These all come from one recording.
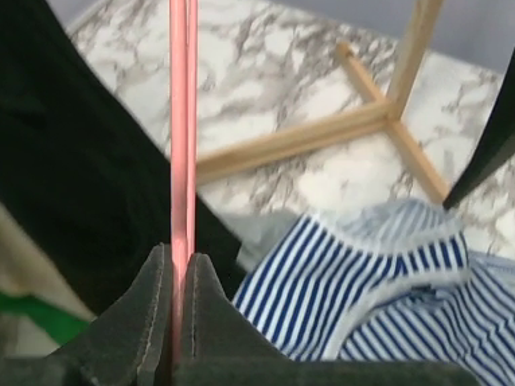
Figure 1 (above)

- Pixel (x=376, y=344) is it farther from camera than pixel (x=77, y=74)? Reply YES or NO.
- YES
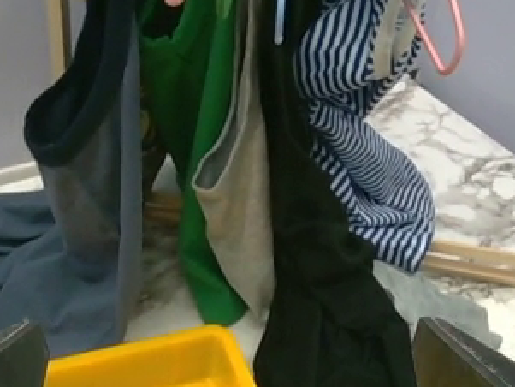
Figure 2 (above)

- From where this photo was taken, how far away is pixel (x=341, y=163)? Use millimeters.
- about 667 millimetres
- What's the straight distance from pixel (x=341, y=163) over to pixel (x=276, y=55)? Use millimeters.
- about 225 millimetres
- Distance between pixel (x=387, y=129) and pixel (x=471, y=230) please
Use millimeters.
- about 221 millimetres
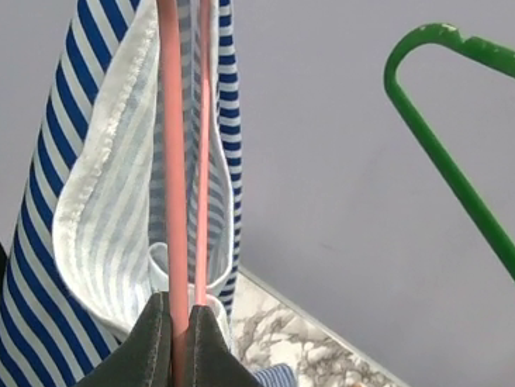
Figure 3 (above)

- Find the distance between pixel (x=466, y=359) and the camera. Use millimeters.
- about 667 millimetres
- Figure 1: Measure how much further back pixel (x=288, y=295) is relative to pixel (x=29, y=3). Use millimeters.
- about 82 millimetres
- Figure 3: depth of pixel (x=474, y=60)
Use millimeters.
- about 532 millimetres
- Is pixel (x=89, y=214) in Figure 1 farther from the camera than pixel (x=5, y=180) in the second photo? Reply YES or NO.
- NO
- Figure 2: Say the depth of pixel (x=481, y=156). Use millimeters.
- about 950 millimetres
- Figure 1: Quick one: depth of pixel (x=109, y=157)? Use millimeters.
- about 399 millimetres
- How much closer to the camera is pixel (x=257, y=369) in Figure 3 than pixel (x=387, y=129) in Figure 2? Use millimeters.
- 357 millimetres
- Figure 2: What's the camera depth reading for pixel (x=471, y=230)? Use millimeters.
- about 820 millimetres
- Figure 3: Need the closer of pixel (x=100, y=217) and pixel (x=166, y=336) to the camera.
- pixel (x=166, y=336)
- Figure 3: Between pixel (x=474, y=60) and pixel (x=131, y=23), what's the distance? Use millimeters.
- about 437 millimetres
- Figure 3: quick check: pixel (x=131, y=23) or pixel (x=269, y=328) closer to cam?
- pixel (x=131, y=23)
